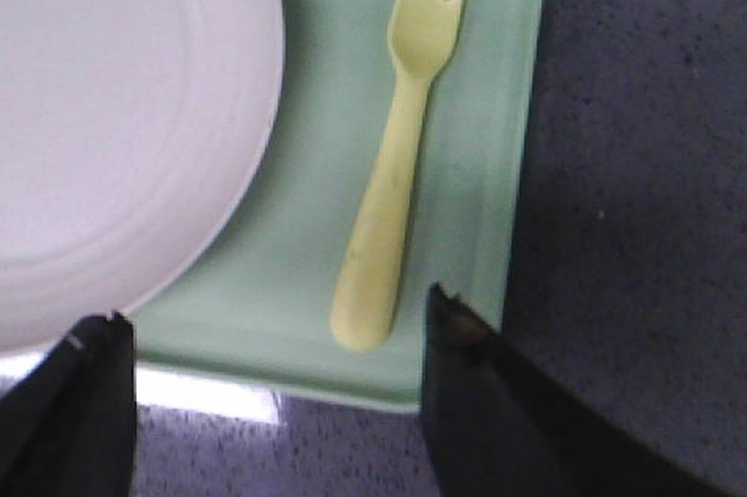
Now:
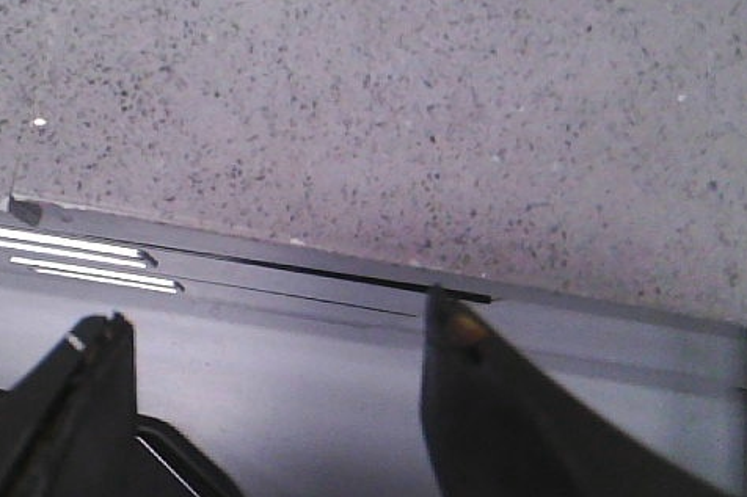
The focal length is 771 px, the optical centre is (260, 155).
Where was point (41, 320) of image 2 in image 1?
hidden
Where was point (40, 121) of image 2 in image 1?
out of view
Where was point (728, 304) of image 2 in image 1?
out of view
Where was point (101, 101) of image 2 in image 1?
out of view
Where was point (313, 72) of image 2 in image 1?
out of view
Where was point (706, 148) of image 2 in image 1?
out of view
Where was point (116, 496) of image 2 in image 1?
on the gripper
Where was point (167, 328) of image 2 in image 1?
hidden
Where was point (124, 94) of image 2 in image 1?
out of view
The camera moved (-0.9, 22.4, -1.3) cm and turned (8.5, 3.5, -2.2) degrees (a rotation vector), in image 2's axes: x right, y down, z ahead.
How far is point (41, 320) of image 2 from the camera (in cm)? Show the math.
Match in image 1: hidden, so can't triangulate
Estimated depth ≈ 110.7 cm
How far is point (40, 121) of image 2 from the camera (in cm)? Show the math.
Match in image 1: out of view, so can't triangulate
Estimated depth ≈ 26.3 cm
